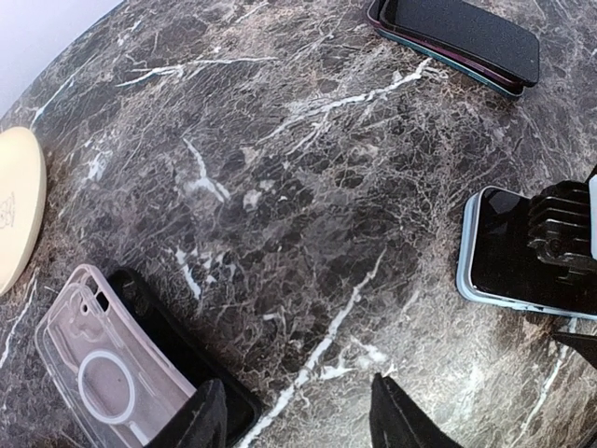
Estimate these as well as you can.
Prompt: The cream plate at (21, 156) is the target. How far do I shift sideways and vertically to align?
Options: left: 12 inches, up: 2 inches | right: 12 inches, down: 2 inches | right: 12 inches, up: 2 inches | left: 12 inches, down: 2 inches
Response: left: 12 inches, up: 2 inches

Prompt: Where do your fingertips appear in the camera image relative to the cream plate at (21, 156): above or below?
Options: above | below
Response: below

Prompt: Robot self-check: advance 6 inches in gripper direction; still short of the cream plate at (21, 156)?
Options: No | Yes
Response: Yes

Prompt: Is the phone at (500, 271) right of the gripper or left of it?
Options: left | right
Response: right

